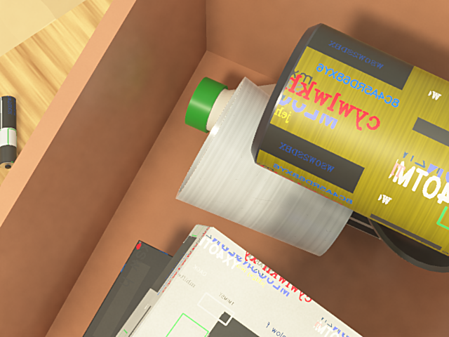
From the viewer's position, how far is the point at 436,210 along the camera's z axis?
59.9 centimetres

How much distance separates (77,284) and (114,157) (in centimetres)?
8.3

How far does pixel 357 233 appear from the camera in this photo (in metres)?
0.771

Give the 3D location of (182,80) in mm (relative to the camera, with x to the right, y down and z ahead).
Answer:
(-25, -52, 793)

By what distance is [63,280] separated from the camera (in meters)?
0.731

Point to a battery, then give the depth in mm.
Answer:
[8, 132], 788 mm

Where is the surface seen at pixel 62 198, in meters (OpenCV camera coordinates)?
(-0.081, 0.015, 0.664)

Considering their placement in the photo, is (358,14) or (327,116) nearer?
(327,116)

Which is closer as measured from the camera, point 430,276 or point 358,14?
point 358,14

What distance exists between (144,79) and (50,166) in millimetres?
110

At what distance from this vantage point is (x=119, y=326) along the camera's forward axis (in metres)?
0.687

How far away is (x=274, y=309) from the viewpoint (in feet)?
1.722

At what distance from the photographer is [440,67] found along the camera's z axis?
71.1cm

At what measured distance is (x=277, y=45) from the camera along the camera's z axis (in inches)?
30.47

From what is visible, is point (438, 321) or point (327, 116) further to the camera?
point (438, 321)

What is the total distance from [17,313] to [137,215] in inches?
4.87

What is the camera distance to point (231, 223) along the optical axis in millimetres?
773

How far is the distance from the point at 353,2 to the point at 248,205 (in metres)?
0.121
